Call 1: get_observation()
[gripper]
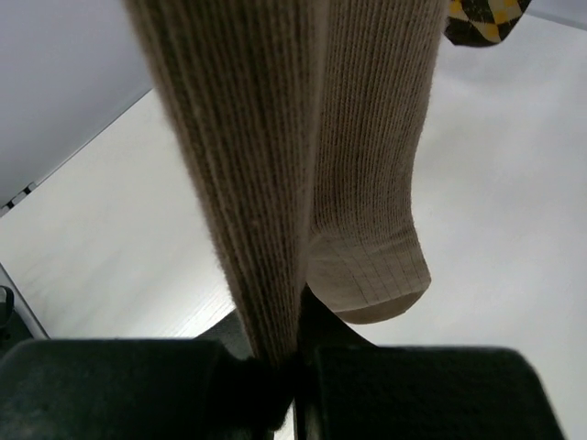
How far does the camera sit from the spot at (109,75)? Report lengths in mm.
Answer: roughly 571mm
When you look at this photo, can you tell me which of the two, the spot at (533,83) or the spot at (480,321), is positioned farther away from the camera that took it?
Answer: the spot at (533,83)
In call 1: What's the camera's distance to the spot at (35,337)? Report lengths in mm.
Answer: roughly 397mm
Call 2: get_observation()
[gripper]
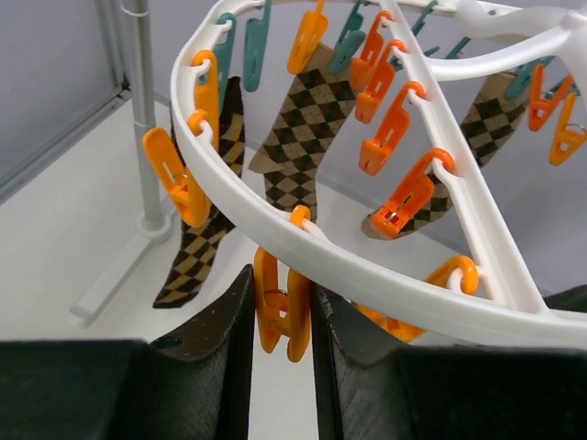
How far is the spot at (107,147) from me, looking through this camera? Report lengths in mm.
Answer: roughly 667mm
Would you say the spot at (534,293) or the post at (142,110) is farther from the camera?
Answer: the post at (142,110)
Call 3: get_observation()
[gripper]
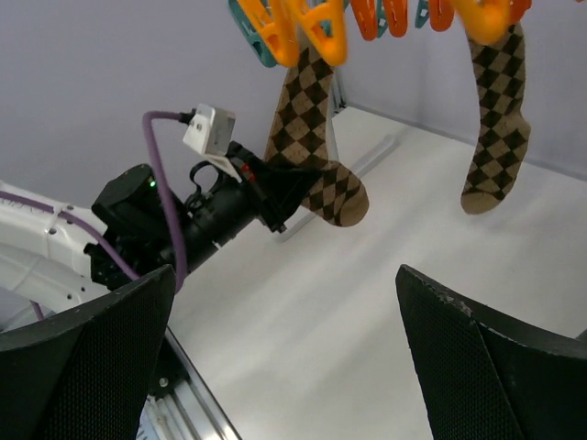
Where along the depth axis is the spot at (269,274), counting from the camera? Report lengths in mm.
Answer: roughly 669mm
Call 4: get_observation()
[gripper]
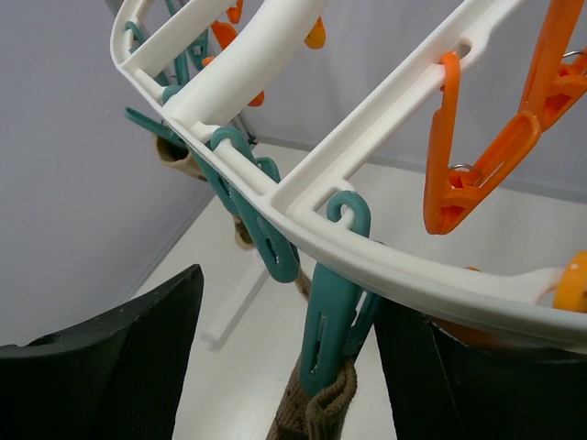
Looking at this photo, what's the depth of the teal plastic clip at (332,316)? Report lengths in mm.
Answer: roughly 109mm
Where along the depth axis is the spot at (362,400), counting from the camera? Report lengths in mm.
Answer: roughly 457mm
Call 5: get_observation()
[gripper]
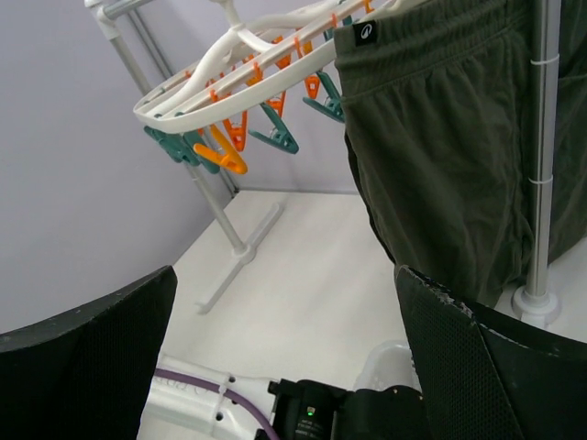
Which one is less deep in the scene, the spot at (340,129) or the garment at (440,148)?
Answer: the garment at (440,148)
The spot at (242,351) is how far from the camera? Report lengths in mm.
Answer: roughly 696mm
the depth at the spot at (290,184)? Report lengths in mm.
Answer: roughly 1100mm
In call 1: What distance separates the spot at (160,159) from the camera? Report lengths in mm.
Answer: roughly 484mm
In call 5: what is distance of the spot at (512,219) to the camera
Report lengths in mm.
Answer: roughly 420mm
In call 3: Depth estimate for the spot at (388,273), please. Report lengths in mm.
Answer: roughly 607mm
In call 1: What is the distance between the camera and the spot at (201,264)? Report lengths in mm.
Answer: roughly 401mm
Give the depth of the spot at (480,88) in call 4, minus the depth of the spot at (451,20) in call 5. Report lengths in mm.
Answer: 230mm
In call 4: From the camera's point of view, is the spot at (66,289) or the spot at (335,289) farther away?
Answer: the spot at (66,289)
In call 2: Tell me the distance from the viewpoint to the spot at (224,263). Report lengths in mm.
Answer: roughly 602mm
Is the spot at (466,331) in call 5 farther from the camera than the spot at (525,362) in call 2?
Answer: yes
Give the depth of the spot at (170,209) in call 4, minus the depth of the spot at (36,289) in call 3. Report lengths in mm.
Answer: 346mm
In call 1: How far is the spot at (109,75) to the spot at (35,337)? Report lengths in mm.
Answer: roughly 403mm
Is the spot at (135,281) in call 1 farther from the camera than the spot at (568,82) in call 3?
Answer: no
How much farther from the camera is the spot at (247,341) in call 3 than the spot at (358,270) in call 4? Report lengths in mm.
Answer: 501mm
